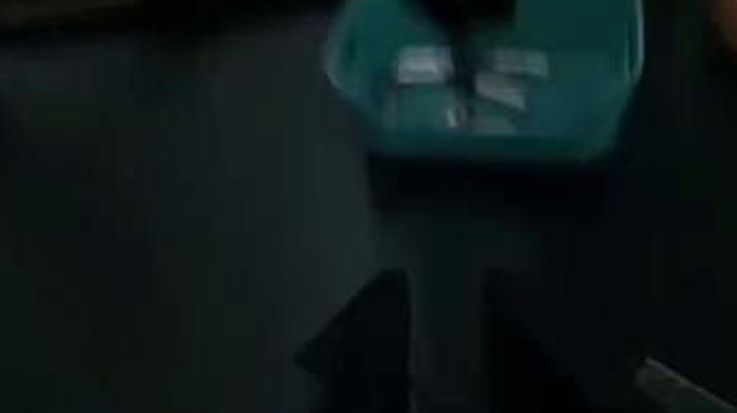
How far away does the surface at column 355, row 56 sit from the point where this was shot? Round it.
=> about 16 inches
Report the depth value at the surface at column 174, row 359. Round it.
=> about 13 inches
please estimate depth for the surface at column 375, row 75
Round it.
=> about 16 inches
